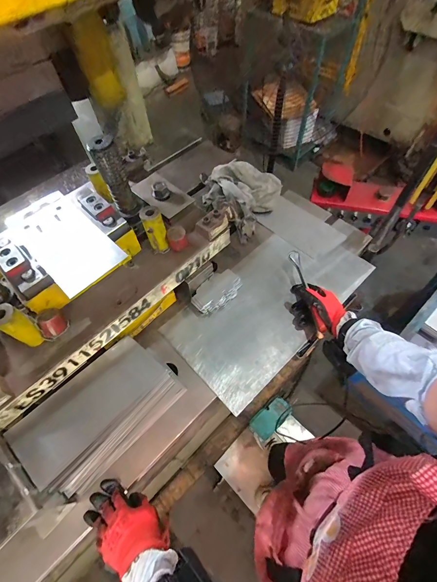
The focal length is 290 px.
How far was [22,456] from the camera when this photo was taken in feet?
1.54

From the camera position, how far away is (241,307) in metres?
0.70

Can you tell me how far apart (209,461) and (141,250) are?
1.03 meters

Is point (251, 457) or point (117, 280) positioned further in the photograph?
point (251, 457)

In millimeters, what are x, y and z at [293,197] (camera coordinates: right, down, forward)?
(232, -287, 886)

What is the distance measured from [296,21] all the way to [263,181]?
177.9 cm

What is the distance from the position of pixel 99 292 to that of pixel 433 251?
159.0cm

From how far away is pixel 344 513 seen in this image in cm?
25.9

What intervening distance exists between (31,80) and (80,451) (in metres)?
0.56

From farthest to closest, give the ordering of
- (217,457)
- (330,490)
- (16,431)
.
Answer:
(217,457) → (16,431) → (330,490)

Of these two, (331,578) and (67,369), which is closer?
(331,578)

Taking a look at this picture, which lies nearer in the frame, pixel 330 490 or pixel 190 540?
pixel 330 490

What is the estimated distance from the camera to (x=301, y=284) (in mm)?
688

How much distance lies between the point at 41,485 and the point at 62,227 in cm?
45.1

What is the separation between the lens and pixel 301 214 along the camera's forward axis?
84.7 cm

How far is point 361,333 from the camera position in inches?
20.15

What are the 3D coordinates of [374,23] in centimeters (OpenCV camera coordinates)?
(110.3, -189.8, 203.4)

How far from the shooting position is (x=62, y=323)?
53.0 centimetres

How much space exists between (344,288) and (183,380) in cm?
45.9

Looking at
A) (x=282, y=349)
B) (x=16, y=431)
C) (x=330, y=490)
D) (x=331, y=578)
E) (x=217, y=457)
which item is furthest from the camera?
(x=217, y=457)

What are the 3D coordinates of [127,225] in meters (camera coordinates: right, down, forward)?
(-0.181, -0.130, 0.570)

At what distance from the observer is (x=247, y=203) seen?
812 mm

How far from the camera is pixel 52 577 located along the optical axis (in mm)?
529
